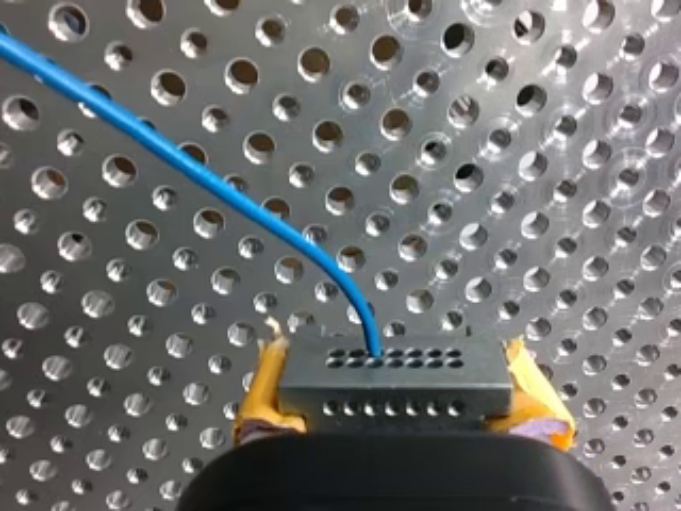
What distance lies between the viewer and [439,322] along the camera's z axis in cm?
21.7

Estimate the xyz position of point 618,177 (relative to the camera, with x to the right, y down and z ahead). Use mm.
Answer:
(88, -25, 199)

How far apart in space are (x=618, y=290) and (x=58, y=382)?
192 mm

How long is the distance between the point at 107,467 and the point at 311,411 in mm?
149

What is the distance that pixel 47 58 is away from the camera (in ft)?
0.576

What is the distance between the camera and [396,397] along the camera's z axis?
0.373ft

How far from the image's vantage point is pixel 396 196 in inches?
7.82

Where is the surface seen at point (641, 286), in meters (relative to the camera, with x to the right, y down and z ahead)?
(0.104, 0.011, 0.216)

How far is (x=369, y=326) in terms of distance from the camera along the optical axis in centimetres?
12.2

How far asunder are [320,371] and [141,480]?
150mm

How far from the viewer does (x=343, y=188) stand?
7.84 inches

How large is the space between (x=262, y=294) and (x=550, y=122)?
105 millimetres

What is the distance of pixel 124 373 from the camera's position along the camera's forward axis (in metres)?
0.218

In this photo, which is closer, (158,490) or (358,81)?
(358,81)

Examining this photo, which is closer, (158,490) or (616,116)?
(616,116)

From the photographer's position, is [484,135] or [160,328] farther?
[160,328]

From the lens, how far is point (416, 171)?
0.194m

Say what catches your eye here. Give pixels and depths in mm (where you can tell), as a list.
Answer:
- grey connector [396, 403]: 115 mm
- blue cable [171, 160]
